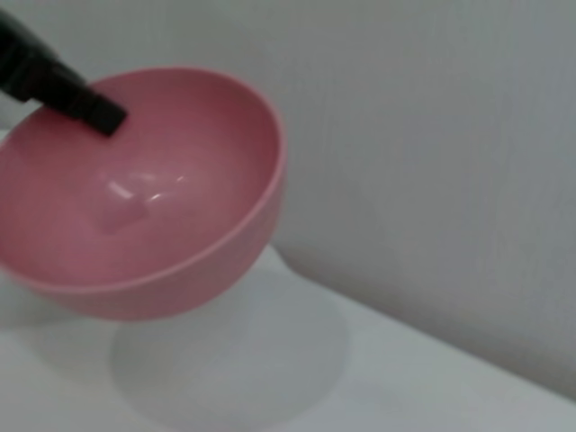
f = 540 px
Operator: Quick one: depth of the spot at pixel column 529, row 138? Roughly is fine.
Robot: 31 centimetres
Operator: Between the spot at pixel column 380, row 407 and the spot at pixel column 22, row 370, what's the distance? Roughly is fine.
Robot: 21 centimetres
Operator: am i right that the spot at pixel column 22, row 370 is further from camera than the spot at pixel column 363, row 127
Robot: no
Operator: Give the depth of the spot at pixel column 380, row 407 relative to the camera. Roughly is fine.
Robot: 32 centimetres
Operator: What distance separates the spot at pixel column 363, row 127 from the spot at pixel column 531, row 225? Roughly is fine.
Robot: 12 centimetres
